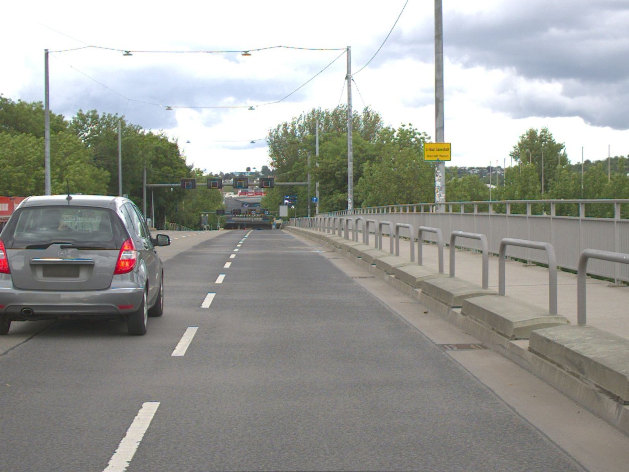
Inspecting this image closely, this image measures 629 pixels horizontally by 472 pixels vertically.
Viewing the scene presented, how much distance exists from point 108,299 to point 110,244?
0.64 metres

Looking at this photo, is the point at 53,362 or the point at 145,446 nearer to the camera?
the point at 145,446

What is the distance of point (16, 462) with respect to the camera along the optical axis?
801cm

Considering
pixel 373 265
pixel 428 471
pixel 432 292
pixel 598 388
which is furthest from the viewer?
pixel 373 265

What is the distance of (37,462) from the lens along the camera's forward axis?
26.4 feet

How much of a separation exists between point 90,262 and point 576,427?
20.2ft

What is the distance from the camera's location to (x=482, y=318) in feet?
50.9

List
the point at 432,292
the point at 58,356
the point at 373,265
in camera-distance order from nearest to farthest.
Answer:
the point at 58,356
the point at 432,292
the point at 373,265

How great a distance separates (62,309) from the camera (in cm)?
1382

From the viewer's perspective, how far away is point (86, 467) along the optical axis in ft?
25.9

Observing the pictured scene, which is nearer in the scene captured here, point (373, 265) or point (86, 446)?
point (86, 446)

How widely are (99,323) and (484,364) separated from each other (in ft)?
13.0

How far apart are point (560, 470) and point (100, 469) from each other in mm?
2721

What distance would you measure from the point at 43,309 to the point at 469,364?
4.37 m

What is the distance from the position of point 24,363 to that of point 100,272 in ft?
4.79

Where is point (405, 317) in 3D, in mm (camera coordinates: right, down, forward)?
(1264, 1122, 18762)

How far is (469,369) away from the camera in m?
12.8

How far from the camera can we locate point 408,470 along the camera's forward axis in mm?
7938

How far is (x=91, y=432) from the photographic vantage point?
30.2 ft

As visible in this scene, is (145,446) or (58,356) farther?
(58,356)

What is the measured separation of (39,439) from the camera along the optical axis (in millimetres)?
8819

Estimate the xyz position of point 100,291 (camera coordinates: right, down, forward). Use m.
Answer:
(-2.22, 0.57, 13.93)

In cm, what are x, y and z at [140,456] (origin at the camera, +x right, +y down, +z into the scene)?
(-107, 135, 828)
